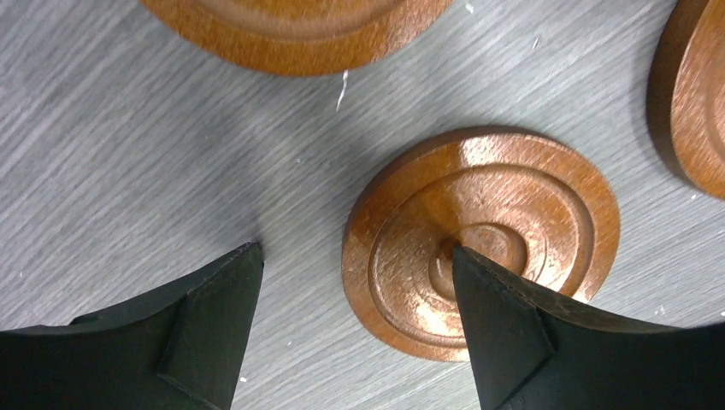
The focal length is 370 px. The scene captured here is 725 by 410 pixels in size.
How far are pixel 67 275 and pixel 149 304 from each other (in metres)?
0.10

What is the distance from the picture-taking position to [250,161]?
0.434ft

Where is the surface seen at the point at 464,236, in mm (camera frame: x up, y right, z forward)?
(-11, 40, 143)

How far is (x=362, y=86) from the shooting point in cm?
12.2

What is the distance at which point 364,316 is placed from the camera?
0.519ft

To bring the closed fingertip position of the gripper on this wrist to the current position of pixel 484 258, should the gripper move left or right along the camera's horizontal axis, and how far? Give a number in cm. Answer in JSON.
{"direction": "right", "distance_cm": 4.4}

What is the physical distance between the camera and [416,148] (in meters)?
0.13

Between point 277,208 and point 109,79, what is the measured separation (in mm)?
68

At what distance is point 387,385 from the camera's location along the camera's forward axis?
195 mm

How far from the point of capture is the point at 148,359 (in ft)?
0.23

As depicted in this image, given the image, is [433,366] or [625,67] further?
[433,366]

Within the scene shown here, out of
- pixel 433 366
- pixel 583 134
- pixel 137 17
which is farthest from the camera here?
pixel 433 366

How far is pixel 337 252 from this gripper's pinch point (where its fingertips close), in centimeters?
0.8

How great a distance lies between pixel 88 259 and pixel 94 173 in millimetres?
41

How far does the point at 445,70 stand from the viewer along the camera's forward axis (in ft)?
0.39

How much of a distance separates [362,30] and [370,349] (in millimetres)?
143

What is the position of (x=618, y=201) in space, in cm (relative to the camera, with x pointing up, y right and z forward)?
(0.3, 10.3, 14.7)

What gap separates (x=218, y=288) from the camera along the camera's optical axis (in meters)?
0.10

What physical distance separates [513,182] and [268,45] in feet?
0.30

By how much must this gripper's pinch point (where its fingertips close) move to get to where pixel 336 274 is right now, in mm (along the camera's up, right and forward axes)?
(-11, -9, 9)

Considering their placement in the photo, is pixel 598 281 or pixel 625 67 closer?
pixel 625 67

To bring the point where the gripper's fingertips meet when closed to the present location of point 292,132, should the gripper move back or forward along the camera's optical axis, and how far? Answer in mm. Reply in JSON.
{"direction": "back", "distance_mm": 22}

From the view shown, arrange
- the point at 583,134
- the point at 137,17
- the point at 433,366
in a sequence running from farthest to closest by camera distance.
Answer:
the point at 433,366 > the point at 583,134 > the point at 137,17

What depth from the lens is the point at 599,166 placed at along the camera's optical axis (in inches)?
5.47

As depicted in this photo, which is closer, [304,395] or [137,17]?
[137,17]

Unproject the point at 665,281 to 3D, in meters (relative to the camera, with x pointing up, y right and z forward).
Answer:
(-0.034, 0.140, 0.168)

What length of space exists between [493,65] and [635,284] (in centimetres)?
12.6
